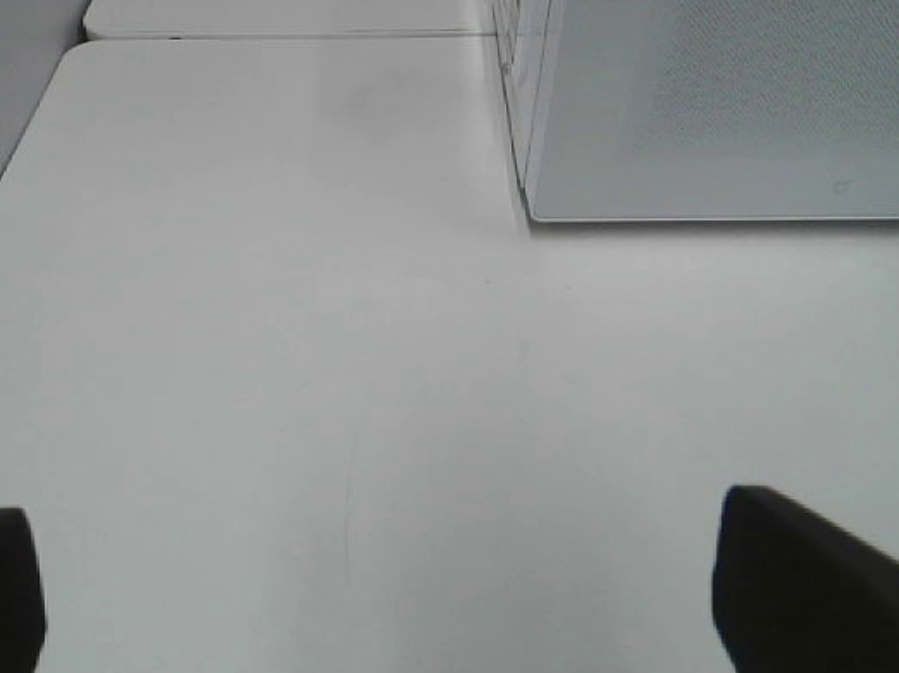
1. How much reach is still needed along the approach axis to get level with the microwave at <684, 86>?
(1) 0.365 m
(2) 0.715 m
1
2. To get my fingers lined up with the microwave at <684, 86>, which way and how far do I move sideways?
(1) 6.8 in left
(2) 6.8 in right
2
